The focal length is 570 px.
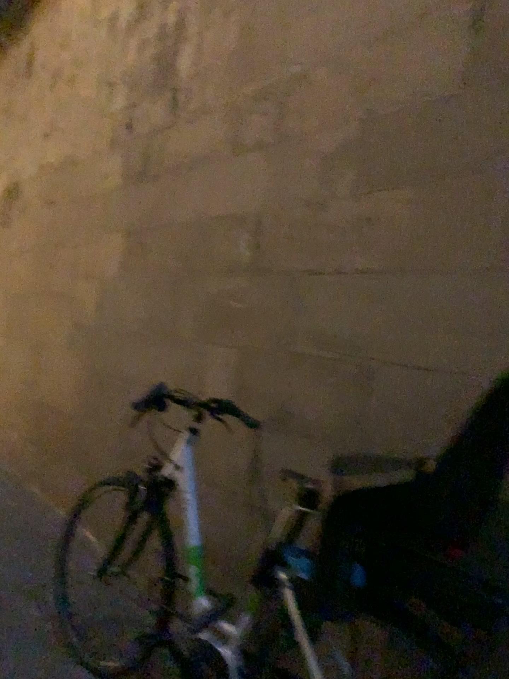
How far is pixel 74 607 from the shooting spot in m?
2.43

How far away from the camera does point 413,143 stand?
1.78 metres

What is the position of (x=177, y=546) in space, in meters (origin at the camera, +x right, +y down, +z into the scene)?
(-0.33, 0.92, 2.43)

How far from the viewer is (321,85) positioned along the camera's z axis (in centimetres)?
214

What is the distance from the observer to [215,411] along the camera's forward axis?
221cm

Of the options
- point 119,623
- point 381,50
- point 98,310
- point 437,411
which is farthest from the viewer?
point 98,310

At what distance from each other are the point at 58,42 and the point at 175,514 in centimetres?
378

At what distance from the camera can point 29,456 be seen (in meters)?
3.95

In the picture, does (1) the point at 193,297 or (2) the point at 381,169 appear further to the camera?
(1) the point at 193,297

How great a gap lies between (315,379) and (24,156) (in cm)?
385

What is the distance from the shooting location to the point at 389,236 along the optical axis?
181cm

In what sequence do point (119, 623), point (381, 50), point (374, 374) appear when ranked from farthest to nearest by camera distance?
1. point (119, 623)
2. point (381, 50)
3. point (374, 374)

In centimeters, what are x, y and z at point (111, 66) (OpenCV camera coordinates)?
(-90, -169, 361)

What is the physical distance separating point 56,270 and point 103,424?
1.34 meters

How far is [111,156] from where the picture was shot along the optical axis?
3457 mm

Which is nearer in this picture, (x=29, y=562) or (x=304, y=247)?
(x=304, y=247)

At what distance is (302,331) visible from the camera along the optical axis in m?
2.07

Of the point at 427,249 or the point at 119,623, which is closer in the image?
the point at 427,249

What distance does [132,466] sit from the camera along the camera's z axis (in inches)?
112

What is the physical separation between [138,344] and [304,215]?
1.26 m

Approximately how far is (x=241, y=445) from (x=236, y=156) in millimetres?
1247

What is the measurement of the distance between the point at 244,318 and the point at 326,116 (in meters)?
0.84

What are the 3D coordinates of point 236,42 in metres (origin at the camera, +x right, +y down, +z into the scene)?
(-0.08, -1.33, 2.61)
